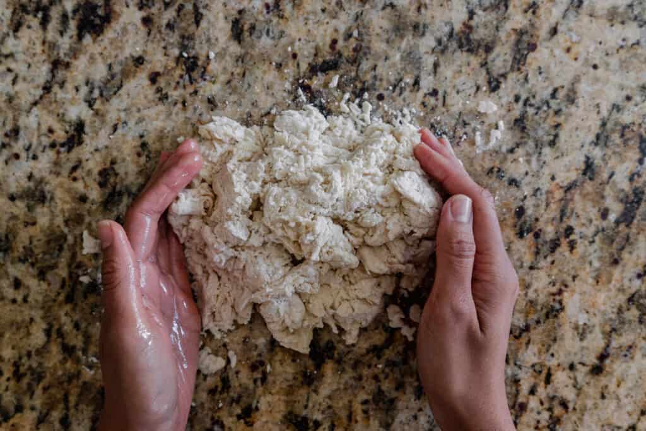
* **Euclidean the spot at <136, 90>–the shaggy dough located at <306, 222> (metres):** 0.134
* **sensor-to-shaggy dough located at <306, 222> distance (metres):** 0.363
* **the spot at <522, 184> depth estimate (metres):** 0.406
* **the spot at <395, 312> range from camera (metres):** 0.398
* **real distance the spot at <522, 184> to the spot at <213, 260> (metres):** 0.195
* **lens-to-spot at <136, 90> distance (metres):** 0.393
